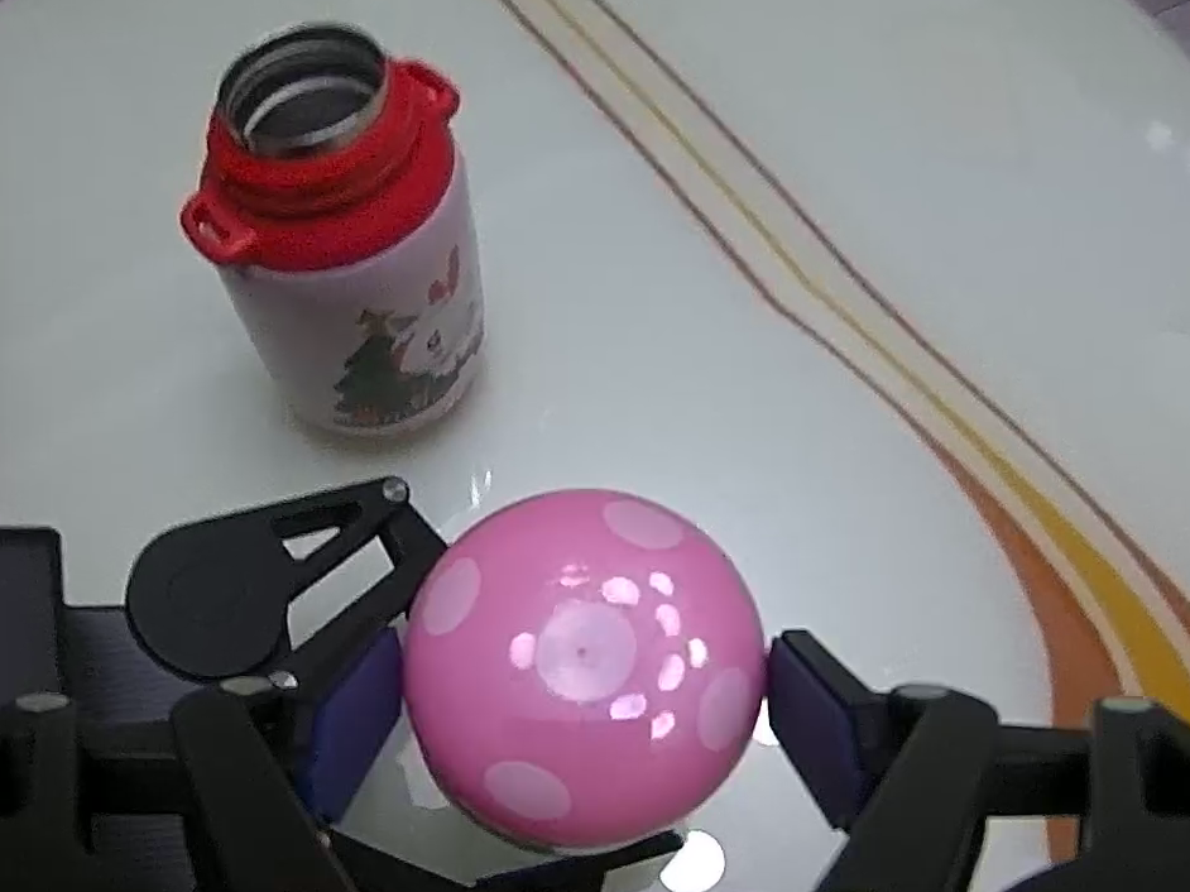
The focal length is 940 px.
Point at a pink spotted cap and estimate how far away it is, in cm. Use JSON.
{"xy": [588, 651], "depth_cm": 11.8}
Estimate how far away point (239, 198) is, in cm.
22.3
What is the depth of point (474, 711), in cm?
11.9
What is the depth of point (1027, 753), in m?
0.082
